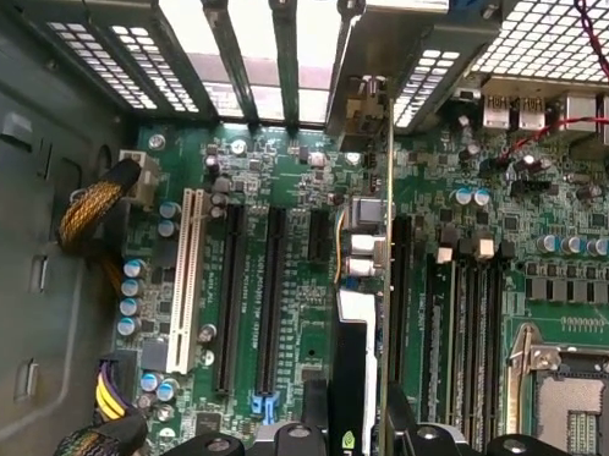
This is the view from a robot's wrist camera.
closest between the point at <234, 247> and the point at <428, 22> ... the point at <428, 22>
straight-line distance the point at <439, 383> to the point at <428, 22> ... 17 cm
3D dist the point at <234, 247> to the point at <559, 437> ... 18 cm
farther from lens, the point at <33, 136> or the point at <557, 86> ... the point at <557, 86>
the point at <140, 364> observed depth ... 23 cm
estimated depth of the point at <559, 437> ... 23 cm
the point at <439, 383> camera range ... 23 cm
